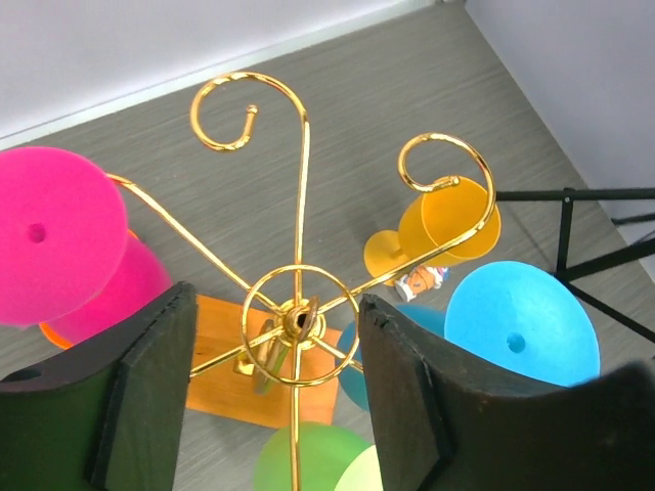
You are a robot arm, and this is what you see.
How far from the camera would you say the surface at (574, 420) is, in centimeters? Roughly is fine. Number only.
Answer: 5
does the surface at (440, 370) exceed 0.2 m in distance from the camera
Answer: no
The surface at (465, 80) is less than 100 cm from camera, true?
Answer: yes
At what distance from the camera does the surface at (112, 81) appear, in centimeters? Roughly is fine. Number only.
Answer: 53
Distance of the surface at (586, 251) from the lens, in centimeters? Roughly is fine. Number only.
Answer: 68
